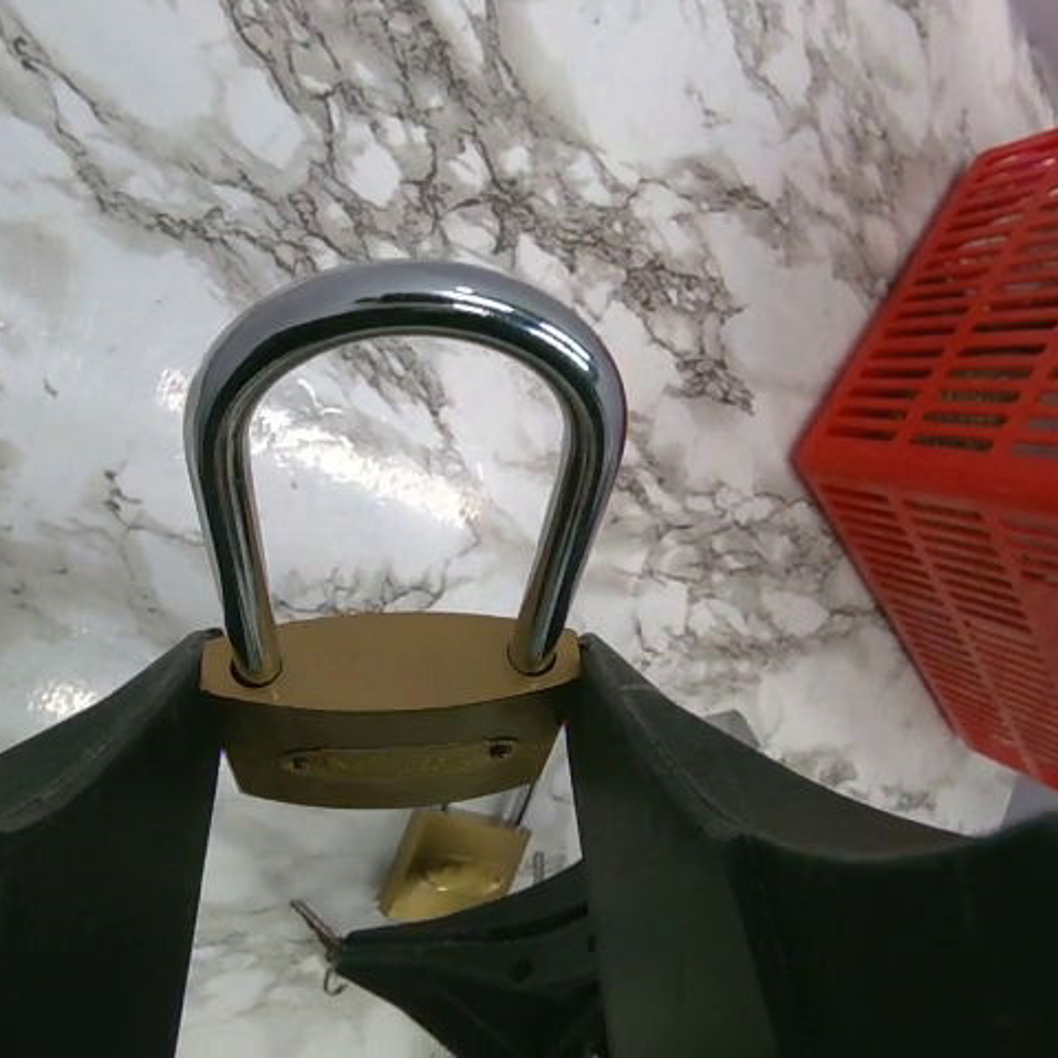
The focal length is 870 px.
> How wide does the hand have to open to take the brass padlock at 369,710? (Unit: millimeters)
It's about 46 mm across.
